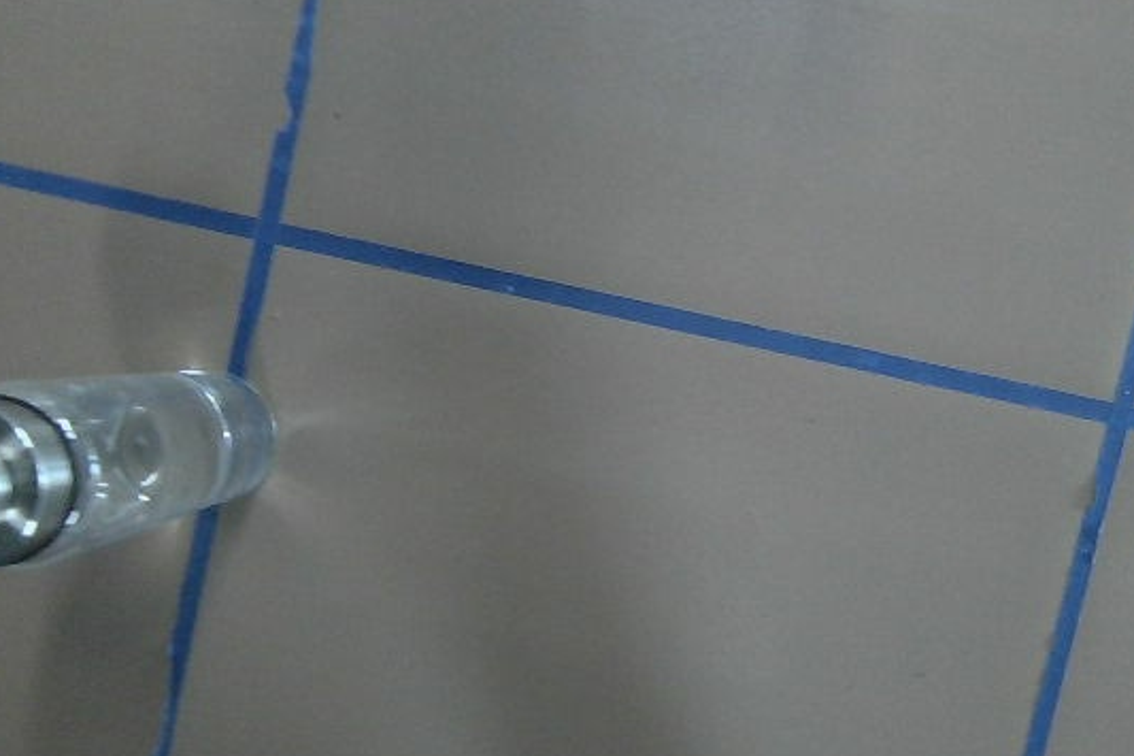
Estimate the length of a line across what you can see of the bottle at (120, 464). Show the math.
Real span ≈ 5.8 cm
Edge pixels: (116, 377), (125, 535)
Span in pixels = √((125 - 116)² + (535 - 377)²) = 158 px
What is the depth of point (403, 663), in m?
0.458
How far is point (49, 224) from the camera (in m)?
0.443
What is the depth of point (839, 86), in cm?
44.6
